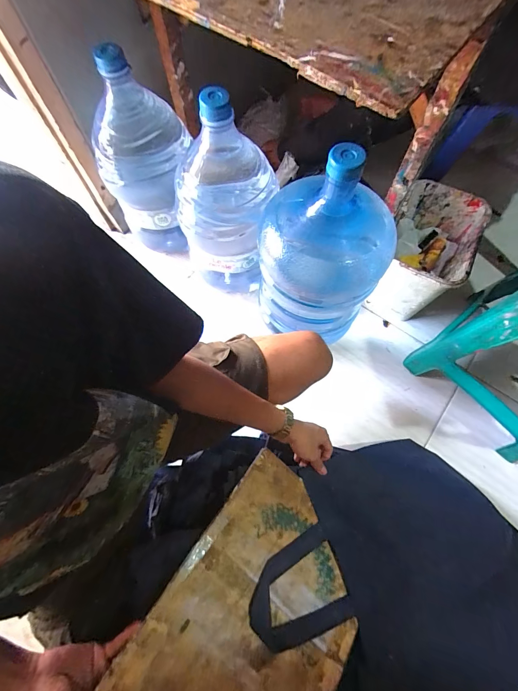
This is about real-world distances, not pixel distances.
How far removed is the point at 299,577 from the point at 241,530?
4.74 inches

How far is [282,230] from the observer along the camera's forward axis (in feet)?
1.90

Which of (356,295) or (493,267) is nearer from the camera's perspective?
(356,295)

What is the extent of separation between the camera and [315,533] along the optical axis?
0.54m

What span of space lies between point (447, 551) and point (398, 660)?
204 millimetres

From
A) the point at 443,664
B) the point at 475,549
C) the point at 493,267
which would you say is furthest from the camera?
the point at 493,267

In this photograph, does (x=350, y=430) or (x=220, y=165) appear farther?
(x=350, y=430)

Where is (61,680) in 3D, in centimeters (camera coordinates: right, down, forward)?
(-23.6, 40.0, 37.1)

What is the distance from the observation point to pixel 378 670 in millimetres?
527

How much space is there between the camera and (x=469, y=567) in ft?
1.96

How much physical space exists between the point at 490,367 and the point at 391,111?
2.654 ft

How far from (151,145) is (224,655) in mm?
980

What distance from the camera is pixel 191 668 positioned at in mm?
407

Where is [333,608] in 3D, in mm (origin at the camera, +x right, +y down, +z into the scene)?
(118, 419, 494)

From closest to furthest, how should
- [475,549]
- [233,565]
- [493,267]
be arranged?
[233,565] → [475,549] → [493,267]

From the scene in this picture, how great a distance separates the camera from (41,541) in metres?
0.35

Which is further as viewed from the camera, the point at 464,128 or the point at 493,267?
the point at 493,267

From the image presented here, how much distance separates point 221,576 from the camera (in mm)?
462

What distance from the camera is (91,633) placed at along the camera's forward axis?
431 mm

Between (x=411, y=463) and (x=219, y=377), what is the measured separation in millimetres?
497

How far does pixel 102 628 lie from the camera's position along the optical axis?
435mm

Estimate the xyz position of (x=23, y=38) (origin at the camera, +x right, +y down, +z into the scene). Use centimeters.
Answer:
(-43.9, -57.2, 57.9)

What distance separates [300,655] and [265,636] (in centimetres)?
6.0
